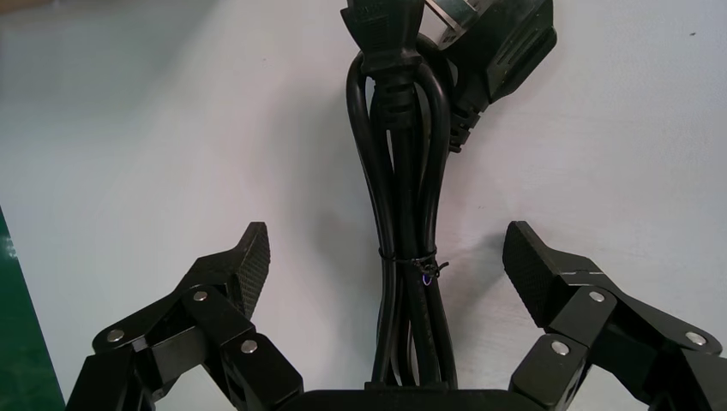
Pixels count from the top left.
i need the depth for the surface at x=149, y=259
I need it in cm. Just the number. 22.7
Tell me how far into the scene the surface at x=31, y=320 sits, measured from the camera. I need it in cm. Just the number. 28.0
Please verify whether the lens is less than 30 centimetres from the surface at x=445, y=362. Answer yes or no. Yes.
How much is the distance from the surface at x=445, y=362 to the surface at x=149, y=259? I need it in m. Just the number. 0.185
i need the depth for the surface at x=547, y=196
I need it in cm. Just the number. 15.1
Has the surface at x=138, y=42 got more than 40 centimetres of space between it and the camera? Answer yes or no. No.
